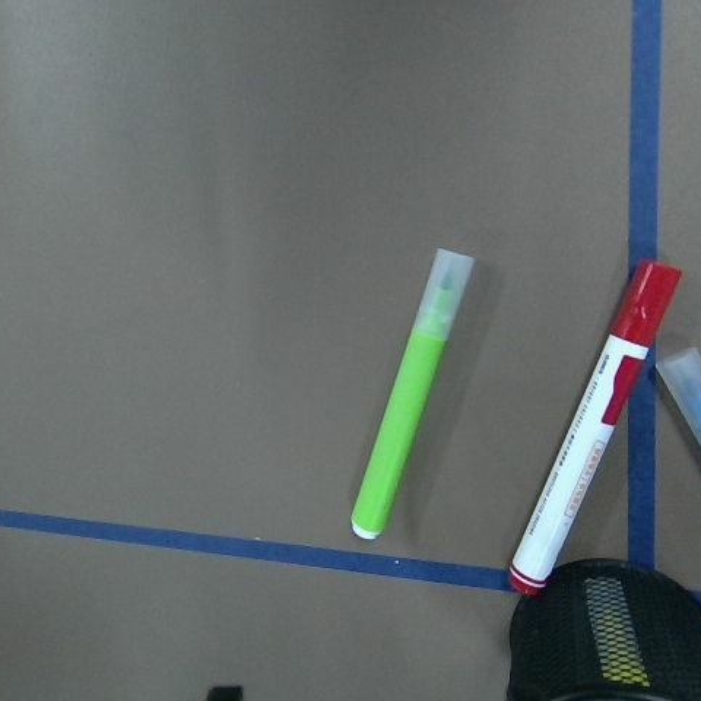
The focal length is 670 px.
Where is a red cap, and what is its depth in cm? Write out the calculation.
Position in the image: (650, 292)
Endpoints: (629, 340), (661, 264)
Span in pixels = √((661 - 629)² + (340 - 264)²) = 82 px
Actual span ≈ 3.0 cm
Distance from the camera = focal length × actual span / span in pixels = 670 × 3.0 / 82 = 24.5 cm
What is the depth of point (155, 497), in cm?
35.3
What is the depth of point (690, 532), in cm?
27.0
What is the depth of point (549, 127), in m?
0.266
